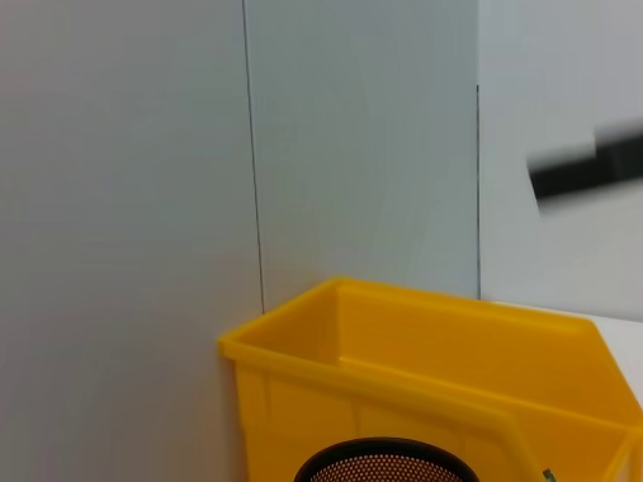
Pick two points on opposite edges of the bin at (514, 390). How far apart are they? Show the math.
True size: about 22.9 cm
Edge pixels: (236, 379), (624, 379)
Apparent size = 624 - 236 = 388 px
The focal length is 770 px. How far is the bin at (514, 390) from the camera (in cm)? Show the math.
Distance from the camera = focal length * true size / apparent size = 770 * 22.9 / 388 = 45.4 cm
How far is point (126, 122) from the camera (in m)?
0.394
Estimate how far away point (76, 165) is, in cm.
37.0
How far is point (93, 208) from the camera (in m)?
0.380
